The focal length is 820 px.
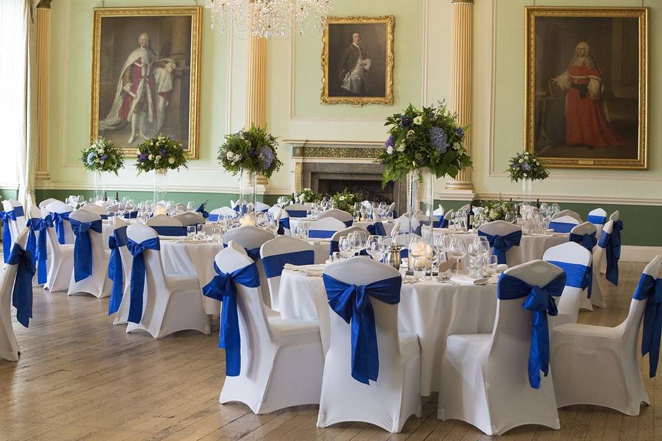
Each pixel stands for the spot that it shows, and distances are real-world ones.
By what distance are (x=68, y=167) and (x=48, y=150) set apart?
463 millimetres

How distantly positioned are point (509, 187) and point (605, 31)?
2958 mm

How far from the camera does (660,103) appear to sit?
1338 centimetres

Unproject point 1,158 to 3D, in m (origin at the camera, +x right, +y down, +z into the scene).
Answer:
(-5.78, -1.10, 14.41)

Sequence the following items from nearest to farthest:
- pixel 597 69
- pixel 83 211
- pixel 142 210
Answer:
pixel 83 211 → pixel 142 210 → pixel 597 69

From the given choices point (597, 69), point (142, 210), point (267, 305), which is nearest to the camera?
point (267, 305)

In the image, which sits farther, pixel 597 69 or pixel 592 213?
pixel 597 69

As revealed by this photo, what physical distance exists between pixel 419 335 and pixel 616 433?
1193 millimetres

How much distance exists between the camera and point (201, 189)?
1453cm

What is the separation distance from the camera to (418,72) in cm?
1394

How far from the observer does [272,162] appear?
930 centimetres

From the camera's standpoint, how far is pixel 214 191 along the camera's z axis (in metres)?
14.5

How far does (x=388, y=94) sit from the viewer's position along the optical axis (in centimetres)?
1392

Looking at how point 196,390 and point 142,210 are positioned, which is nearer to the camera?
point 196,390

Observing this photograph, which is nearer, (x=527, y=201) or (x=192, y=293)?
(x=192, y=293)

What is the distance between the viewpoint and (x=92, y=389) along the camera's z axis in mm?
5184

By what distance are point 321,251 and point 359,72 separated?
7.08 meters

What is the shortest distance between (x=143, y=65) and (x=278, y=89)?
2428 mm

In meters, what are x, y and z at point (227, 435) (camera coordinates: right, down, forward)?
(-0.55, 1.14, 4.34)

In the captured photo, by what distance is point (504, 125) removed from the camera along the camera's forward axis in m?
13.8

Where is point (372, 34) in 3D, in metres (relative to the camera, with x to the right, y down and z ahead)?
(0.71, -3.16, 13.91)

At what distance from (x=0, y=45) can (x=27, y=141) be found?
5.77 feet

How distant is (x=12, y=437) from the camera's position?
13.9 feet
